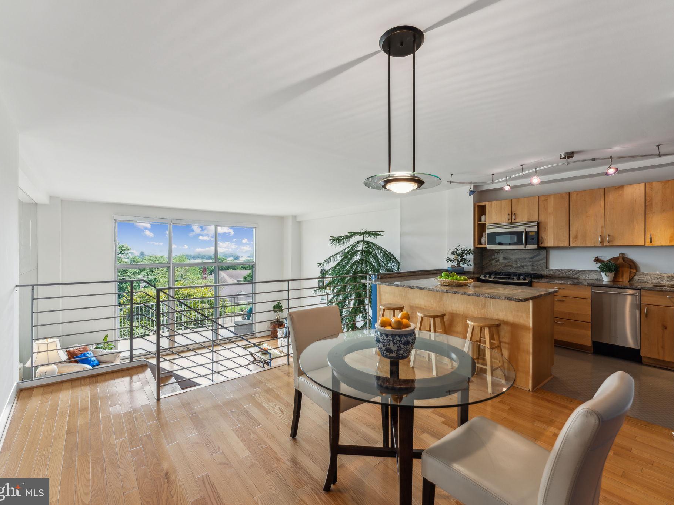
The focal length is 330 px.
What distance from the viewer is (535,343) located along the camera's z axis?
2.84m

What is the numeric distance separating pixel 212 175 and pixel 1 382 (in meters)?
2.93

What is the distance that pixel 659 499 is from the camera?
5.18 feet

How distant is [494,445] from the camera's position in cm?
129

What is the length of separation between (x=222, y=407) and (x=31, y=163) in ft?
11.6

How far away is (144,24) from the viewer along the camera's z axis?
154cm

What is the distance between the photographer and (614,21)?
1.48 metres

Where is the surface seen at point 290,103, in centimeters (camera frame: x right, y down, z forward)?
(-33, -106, 235)

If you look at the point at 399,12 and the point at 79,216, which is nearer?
the point at 399,12

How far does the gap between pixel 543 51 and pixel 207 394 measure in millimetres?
3350

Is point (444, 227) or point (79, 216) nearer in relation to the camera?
point (444, 227)

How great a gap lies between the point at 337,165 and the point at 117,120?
7.16 ft

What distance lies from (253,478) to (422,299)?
2.50 m

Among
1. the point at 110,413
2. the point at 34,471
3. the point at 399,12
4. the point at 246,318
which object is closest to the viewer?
the point at 399,12

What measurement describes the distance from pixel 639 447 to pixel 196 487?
2604 mm

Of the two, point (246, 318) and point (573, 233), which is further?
point (246, 318)

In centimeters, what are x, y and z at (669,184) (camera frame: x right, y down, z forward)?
(355, -73, 342)

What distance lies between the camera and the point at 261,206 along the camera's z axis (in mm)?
7260

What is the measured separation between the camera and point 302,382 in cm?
206

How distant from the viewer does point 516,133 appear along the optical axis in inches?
113

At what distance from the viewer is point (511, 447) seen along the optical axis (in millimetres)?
1272

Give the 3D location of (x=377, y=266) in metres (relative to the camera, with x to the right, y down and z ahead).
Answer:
(0.75, 0.27, 6.08)

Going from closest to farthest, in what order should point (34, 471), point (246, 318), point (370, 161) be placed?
point (34, 471) < point (370, 161) < point (246, 318)
